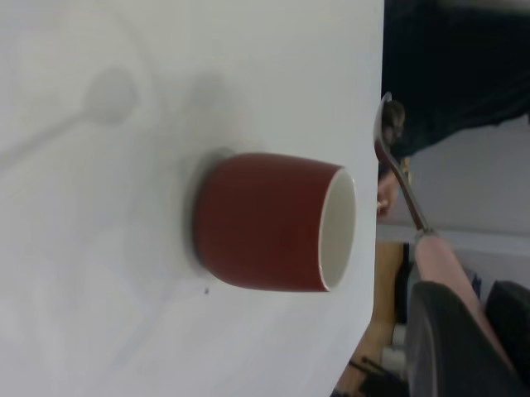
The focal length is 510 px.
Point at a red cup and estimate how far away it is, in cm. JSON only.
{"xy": [275, 215], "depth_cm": 29.5}
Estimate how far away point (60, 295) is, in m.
0.238
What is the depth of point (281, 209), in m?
0.294
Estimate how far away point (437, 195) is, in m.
1.610
